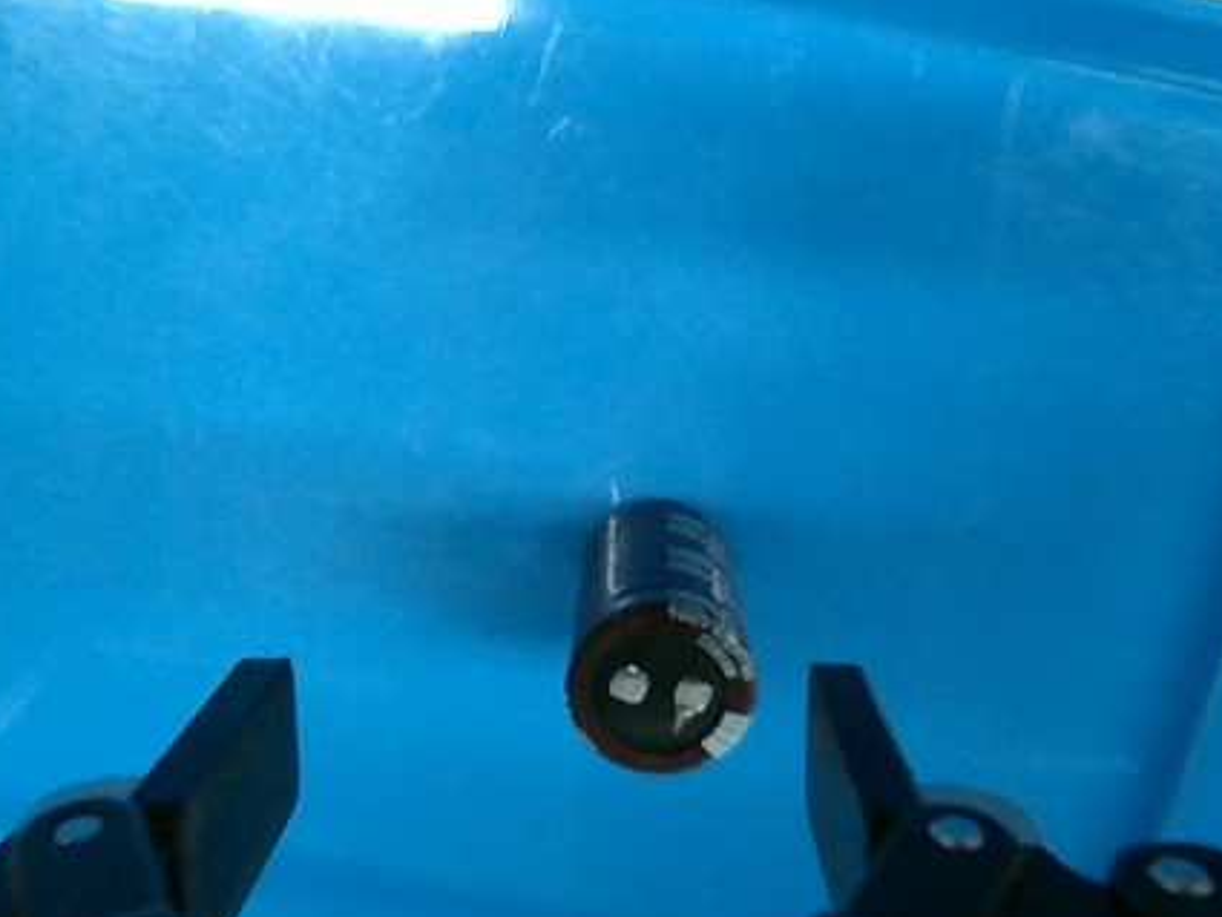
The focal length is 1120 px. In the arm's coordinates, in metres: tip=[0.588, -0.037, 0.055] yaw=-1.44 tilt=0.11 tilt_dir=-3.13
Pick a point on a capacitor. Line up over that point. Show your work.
Capacitor: at (662, 671)
Spot straight below the gripper: (570, 582)
Gap right in the picture ≈ 0.017 m
Gap up in the picture ≈ 0.007 m, ignoring height (the point only appears below the landing spot because of the viewpoint)
Picture right, in the arm's axes = (cos(yaw), sin(yaw)) = (cos(-1.44), sin(-1.44)) = (0.130, -0.991)
Picture up, in the arm's axes = (-sin(yaw), cos(yaw)) = (0.991, 0.130)
Move = gap right · picture right + gap up · picture up = 0.017 · (0.130, -0.991) + 0.007 · (0.991, 0.130) = (0.009, -0.016) m
Target = tip + move = (0.588, -0.037) + (0.009, -0.016) = (0.597, -0.053) m
Distance to move = √(0.009² + (-0.016)²) = 0.018 m
Lined up before moving (within 0.02 m)? 0.018 < 0.02, so yes
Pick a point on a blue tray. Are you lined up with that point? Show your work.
Blue tray: at (280, 168)
Spot straight below the gripper: (570, 582)
Gap right in the picture ≈ -0.051 m
Gap up in the picture ≈ 0.082 m
Picture right, in the arm's axes = (cos(yaw), sin(yaw)) = (cos(-1.44), sin(-1.44)) = (0.130, -0.991)
Picture up, in the arm's axes = (-sin(yaw), cos(yaw)) = (0.991, 0.130)
Move = gap right · picture right + gap up · picture up = -0.051 · (0.130, -0.991) + 0.082 · (0.991, 0.130) = (0.075, 0.061) m
Target = tip + move = (0.588, -0.037) + (0.075, 0.061) = (0.663, 0.024) m
Distance to move = √(0.075² + 0.061²) = 0.097 m
Lined up (within 0.02 m)? 0.097 ≥ 0.02, so no
